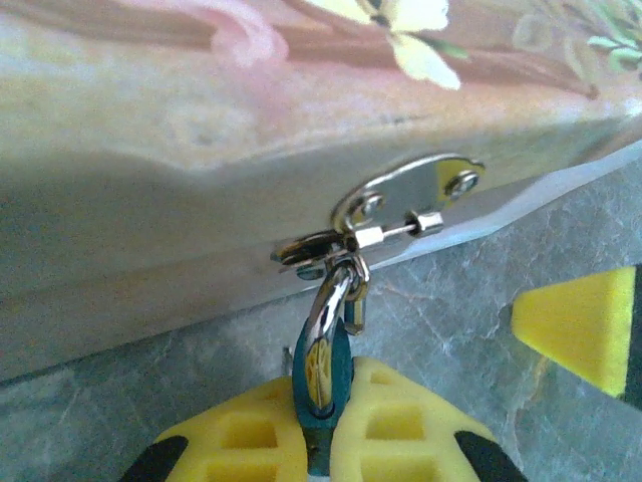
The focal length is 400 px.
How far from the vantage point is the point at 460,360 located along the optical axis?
0.159 m

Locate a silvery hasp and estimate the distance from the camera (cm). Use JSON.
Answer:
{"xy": [421, 191], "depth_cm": 6.4}

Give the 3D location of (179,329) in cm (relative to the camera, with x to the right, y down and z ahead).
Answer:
(-4.2, 2.7, 12.0)

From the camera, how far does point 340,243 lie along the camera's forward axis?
71 millimetres

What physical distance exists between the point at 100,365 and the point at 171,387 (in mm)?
20

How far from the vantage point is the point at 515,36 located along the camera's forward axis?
0.067 m

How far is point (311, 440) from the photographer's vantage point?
68mm

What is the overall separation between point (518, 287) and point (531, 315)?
6.1cm

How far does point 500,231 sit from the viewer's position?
190mm

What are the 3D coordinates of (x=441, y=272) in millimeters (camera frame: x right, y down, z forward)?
(54, 13, 168)

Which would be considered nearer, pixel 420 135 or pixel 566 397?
pixel 420 135

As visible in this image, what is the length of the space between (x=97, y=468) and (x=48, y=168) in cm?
10.0

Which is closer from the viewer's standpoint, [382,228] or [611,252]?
[382,228]

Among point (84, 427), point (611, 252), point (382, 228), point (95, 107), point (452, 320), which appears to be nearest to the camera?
point (95, 107)

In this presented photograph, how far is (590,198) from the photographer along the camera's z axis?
0.748 ft

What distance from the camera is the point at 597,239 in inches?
8.66

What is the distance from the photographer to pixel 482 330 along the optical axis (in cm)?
16.8
